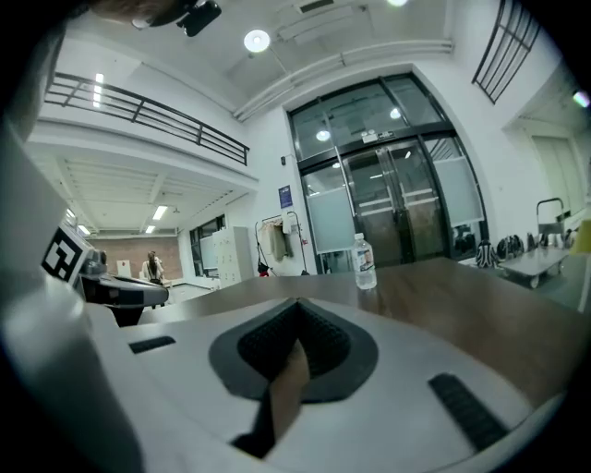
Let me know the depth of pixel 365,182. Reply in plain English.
Pixel 365,182 lies at roughly 240.2 centimetres from the camera.
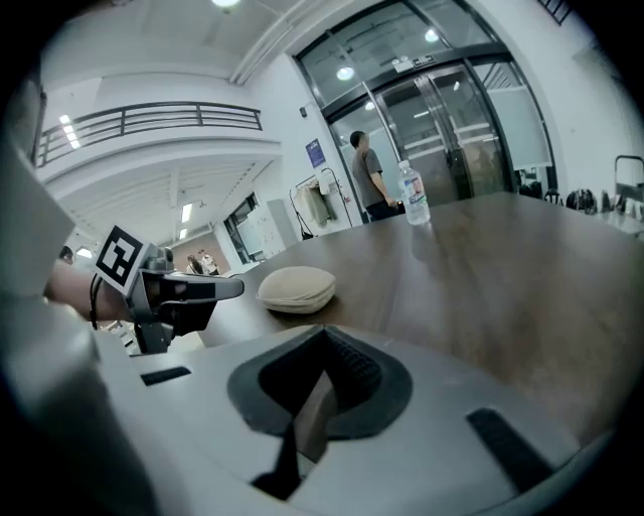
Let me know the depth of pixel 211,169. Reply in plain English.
Pixel 211,169 lies at roughly 252.5 centimetres from the camera.
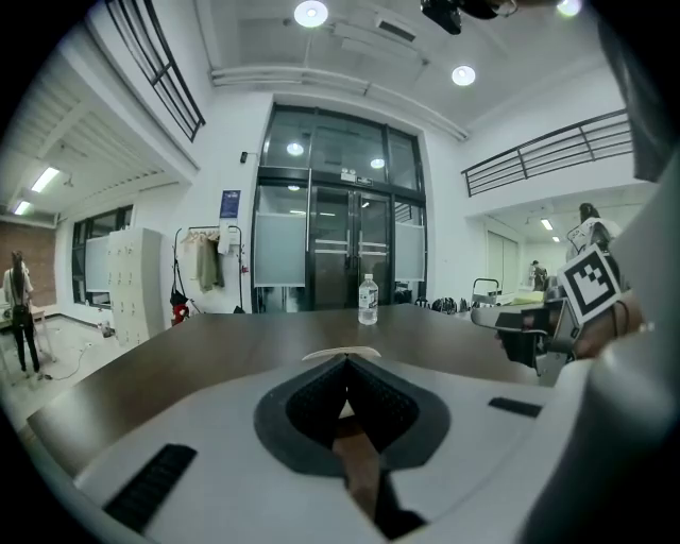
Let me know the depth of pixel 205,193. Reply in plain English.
Pixel 205,193 lies at roughly 193.9 centimetres from the camera.
